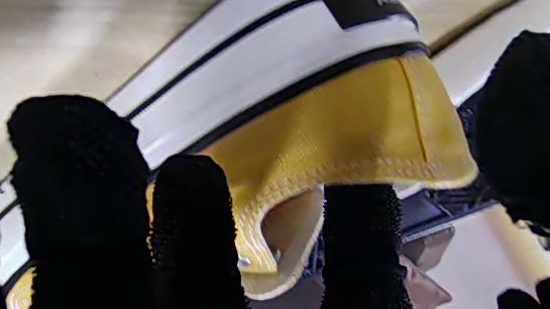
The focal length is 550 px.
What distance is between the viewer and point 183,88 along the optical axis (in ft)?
0.496

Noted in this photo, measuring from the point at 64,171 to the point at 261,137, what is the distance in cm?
6.7

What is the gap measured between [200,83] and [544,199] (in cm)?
9.3

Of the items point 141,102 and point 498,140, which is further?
point 141,102

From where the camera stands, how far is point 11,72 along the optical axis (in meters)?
0.135

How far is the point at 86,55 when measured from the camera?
0.475 ft

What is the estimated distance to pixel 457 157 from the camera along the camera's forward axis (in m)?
0.139

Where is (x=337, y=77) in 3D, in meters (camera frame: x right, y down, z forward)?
(0.014, -0.018, 0.134)

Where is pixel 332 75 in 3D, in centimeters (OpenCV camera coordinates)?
(1.3, -1.9, 13.4)

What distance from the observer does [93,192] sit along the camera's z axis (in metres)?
0.076

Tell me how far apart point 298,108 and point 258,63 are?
16 millimetres

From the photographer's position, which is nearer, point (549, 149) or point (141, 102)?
point (549, 149)

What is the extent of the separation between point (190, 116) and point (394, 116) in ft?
0.170

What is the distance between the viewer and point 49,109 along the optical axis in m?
0.079

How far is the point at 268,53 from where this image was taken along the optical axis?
0.139 m

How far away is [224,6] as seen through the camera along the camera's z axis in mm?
150

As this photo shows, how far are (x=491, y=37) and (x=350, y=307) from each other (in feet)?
0.551

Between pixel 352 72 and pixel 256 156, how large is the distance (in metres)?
0.030

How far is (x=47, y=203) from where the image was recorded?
0.249ft

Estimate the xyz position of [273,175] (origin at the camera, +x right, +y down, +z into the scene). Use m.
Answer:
(-0.001, 0.005, 0.137)
